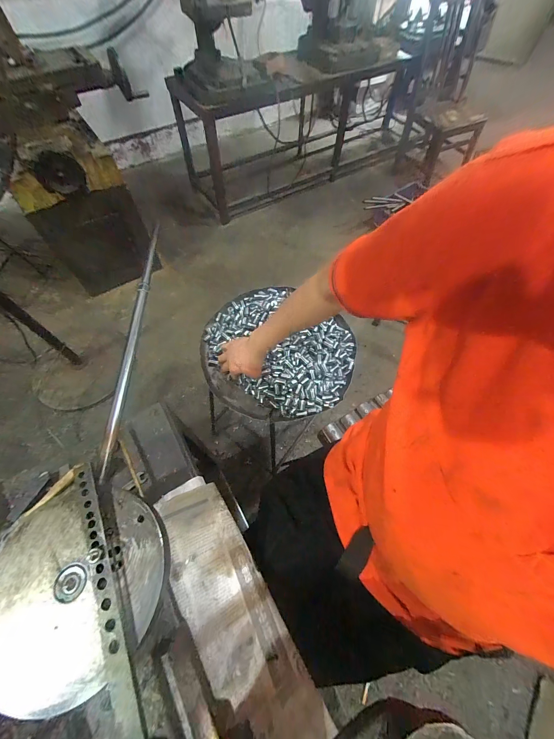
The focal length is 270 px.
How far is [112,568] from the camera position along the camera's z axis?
0.294 meters

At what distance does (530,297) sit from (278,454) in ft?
3.640

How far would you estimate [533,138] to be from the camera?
16.2cm

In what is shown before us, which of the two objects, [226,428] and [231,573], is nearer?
[231,573]

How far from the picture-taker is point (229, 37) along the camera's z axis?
4.305 feet

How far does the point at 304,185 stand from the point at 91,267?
1641mm

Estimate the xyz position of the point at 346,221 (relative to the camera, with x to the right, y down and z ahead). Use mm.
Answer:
(471, -1003, 1857)

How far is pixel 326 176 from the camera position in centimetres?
221.2

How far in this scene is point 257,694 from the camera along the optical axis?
1.097 ft

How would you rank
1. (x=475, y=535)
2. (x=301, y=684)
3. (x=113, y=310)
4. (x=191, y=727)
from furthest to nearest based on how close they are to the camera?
(x=113, y=310), (x=301, y=684), (x=191, y=727), (x=475, y=535)

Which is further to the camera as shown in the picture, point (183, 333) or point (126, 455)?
point (183, 333)

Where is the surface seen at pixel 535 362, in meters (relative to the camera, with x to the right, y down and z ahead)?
(0.144, -0.004, 0.153)

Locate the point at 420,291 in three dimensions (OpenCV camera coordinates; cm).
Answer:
(12.8, -6.9, 24.4)

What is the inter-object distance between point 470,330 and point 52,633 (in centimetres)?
46.0

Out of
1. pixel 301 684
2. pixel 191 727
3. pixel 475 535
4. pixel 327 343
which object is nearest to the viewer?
pixel 475 535

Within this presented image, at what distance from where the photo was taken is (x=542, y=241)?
0.484 feet

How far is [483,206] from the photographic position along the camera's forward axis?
0.553 feet

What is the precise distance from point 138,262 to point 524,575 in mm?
1970

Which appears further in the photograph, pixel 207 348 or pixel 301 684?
pixel 207 348

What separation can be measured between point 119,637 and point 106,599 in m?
0.035

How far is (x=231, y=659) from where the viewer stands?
0.347 metres

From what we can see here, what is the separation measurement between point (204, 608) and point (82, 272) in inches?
71.18

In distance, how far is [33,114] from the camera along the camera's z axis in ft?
3.256
